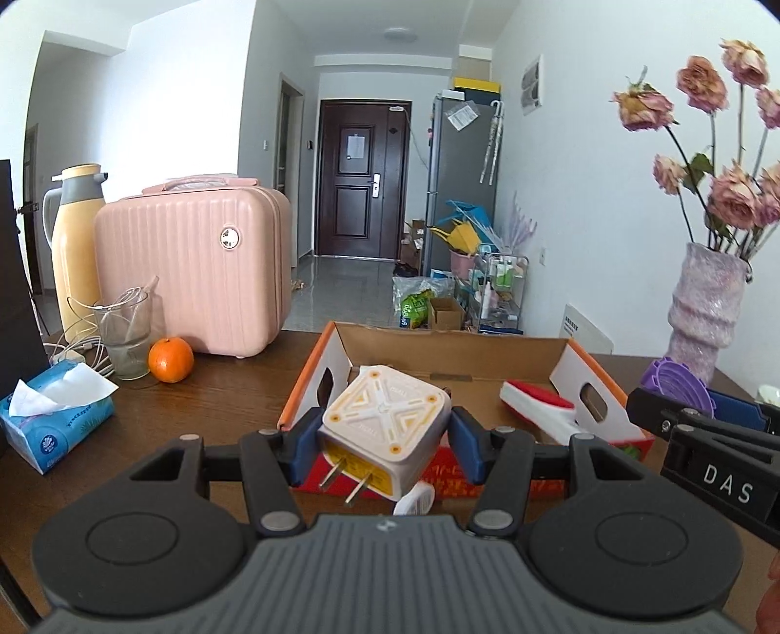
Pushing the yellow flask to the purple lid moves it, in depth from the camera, closer
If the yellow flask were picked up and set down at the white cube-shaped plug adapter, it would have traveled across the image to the right.
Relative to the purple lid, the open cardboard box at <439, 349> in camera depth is farther.
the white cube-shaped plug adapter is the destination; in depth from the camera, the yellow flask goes closer
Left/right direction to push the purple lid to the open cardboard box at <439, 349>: left.
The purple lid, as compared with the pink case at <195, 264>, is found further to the right in the image.
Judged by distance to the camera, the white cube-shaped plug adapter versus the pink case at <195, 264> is closer.
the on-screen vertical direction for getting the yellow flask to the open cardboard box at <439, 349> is down
